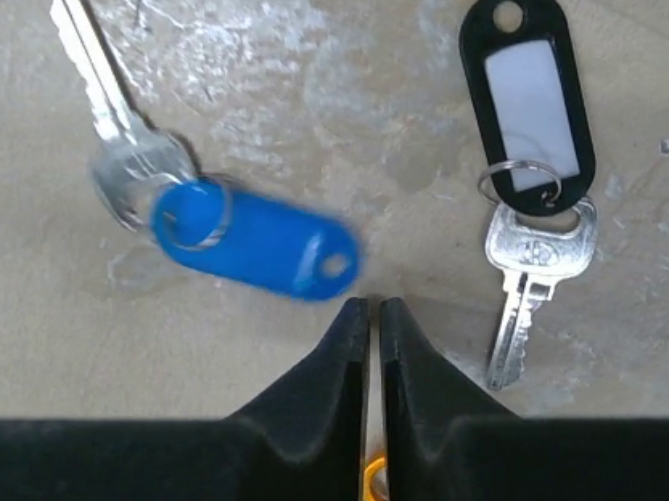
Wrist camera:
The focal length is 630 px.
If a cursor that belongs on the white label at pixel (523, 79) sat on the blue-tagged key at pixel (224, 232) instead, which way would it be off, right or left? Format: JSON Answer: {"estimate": "left"}
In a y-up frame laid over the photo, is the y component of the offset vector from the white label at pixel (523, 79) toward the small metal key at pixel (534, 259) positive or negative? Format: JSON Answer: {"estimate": "negative"}
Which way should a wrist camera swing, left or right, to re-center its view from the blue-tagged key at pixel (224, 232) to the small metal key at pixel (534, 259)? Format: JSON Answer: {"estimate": "right"}
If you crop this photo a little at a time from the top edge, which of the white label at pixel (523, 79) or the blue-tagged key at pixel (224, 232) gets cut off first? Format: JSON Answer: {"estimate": "the white label"}
